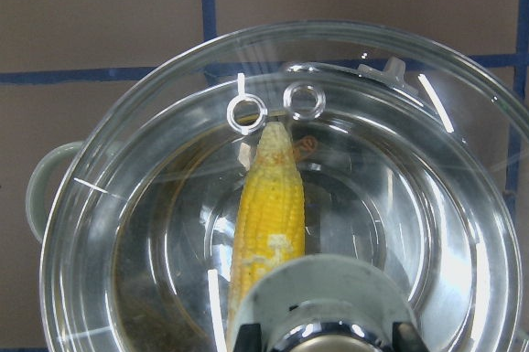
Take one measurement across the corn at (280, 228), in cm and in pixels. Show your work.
True size: about 4.3 cm
Edges: (237, 225), (304, 231)
Size in pixels = sqrt((304 - 237)^2 + (231 - 225)^2) = 67 px
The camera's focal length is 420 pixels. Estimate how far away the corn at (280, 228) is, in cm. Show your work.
Depth = focal length * true size / size in pixels = 420 * 4.3 / 67 = 27.0 cm
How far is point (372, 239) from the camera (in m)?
0.30
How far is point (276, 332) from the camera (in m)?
0.14
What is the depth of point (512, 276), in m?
0.21
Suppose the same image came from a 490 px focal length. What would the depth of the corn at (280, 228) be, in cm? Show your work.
Depth = focal length * true size / size in pixels = 490 * 4.3 / 67 = 31.4 cm
